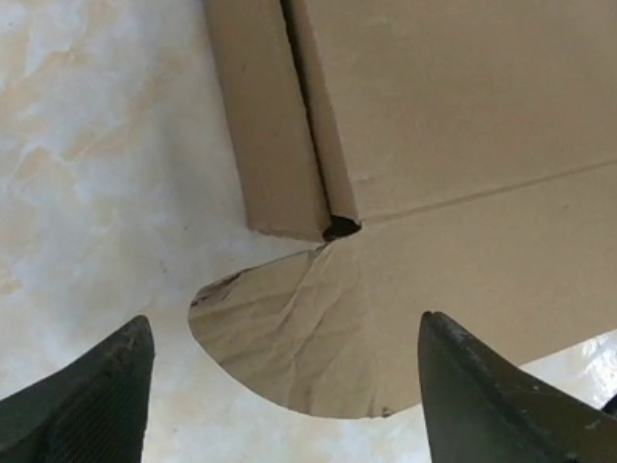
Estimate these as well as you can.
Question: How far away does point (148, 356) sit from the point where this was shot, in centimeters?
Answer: The depth is 13.6 centimeters.

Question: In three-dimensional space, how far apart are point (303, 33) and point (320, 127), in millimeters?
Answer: The distance is about 28 millimeters.

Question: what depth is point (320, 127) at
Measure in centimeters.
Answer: Estimated at 20.6 centimeters.

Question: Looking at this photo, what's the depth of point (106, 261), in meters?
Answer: About 0.252 meters.

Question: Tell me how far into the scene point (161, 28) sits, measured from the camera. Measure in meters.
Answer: Point (161, 28) sits about 0.259 meters away.

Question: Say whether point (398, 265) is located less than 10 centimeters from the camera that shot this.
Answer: Nope.

